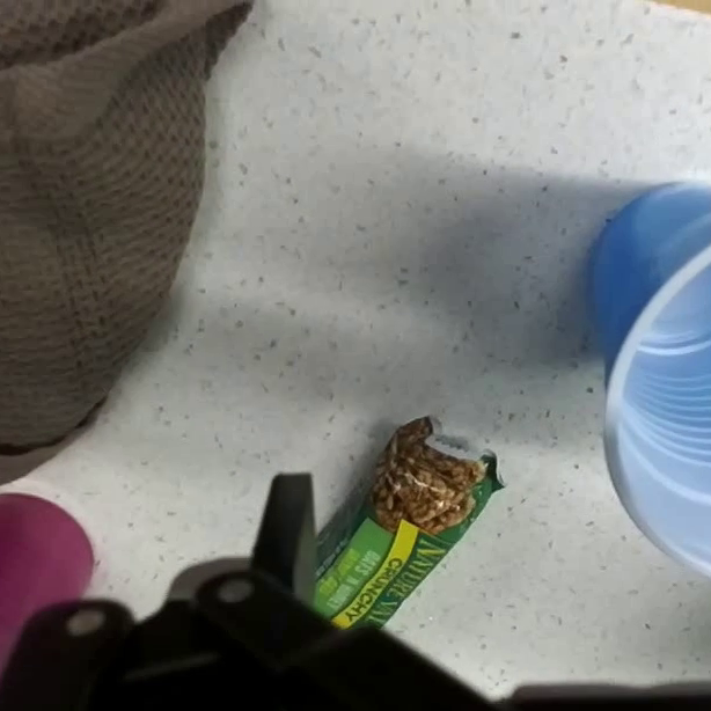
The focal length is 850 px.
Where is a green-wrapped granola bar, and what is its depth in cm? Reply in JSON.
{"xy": [382, 545], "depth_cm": 31.8}
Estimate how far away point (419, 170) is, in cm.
28.4
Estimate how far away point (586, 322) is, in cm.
30.3
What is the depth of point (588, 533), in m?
0.341
